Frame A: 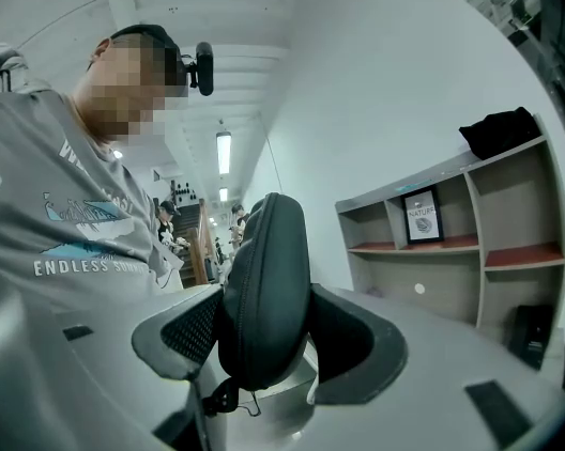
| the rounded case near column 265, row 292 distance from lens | 8.7 cm |
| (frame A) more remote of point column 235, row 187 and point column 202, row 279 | point column 235, row 187 |
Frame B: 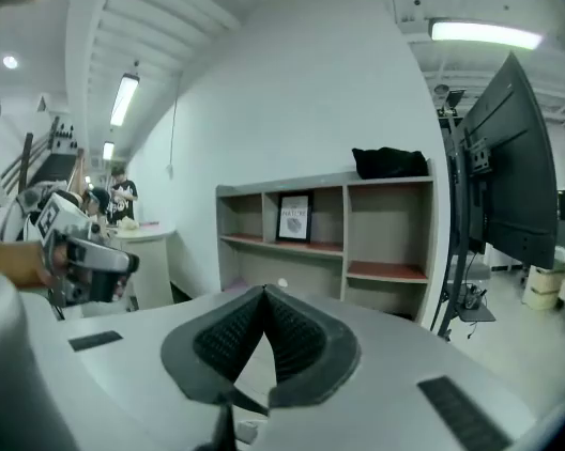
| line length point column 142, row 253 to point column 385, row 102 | 154.4 cm |
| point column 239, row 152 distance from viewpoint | 83.0 cm |
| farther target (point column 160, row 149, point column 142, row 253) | point column 160, row 149 |
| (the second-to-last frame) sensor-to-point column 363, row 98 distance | 62.1 cm |
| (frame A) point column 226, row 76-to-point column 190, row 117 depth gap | 36.8 cm |
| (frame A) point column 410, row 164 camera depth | 54.9 cm |
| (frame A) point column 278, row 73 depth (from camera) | 119.4 cm |
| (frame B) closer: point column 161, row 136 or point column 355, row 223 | point column 355, row 223 |
